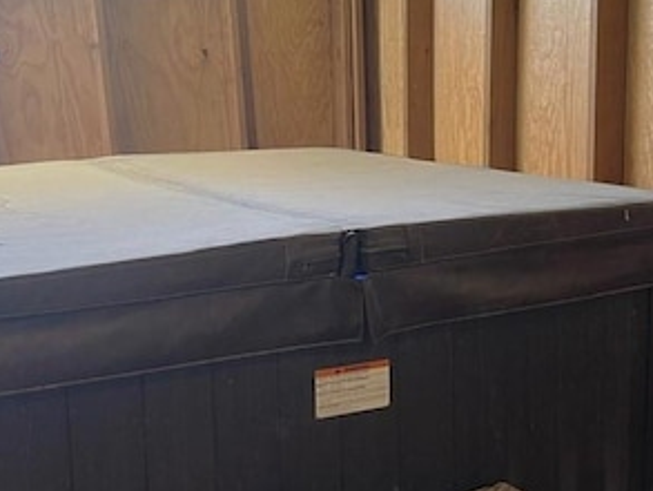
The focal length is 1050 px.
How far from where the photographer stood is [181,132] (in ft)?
15.2

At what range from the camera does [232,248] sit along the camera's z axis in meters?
1.99

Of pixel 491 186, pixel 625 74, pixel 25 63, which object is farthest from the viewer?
pixel 25 63

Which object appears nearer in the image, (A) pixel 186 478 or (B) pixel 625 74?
(A) pixel 186 478

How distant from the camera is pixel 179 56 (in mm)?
4596

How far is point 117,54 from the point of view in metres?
4.49

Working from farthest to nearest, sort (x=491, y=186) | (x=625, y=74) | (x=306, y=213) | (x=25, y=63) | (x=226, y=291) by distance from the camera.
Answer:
(x=25, y=63) > (x=625, y=74) > (x=491, y=186) > (x=306, y=213) > (x=226, y=291)

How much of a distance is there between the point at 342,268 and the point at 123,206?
2.31 ft

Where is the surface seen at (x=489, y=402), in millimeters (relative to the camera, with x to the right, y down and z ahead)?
(366, 353, 2360)

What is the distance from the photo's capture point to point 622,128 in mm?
3531

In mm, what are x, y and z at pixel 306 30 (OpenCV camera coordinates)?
(-91, -985, 4819)

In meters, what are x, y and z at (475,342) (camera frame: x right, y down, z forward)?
(0.33, 0.21, 2.32)

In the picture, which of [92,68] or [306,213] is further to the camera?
[92,68]

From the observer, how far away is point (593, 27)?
346 centimetres

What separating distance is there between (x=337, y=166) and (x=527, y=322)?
47.0 inches

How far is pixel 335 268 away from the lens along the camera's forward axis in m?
2.10

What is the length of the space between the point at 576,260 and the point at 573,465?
1.66ft

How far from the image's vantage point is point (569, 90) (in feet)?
12.2

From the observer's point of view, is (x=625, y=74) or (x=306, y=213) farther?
(x=625, y=74)

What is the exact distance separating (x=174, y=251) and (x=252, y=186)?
3.27 ft

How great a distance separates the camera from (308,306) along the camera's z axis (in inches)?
81.9

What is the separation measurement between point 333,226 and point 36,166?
1.68 m

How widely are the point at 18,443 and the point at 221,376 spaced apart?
1.28 feet
